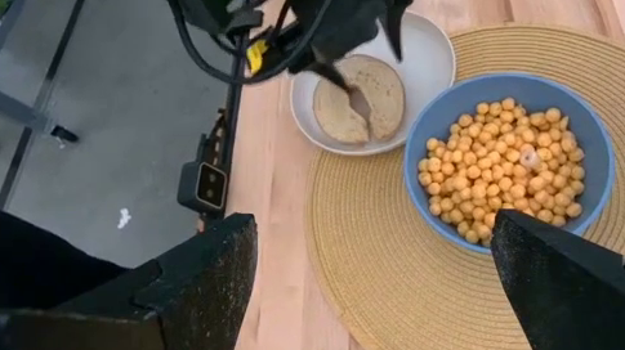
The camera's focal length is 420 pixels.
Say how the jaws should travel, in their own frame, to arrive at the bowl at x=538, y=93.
15.3 cm right, 2.2 cm down, 24.4 cm forward.
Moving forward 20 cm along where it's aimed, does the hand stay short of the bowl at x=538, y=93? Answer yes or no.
Yes.
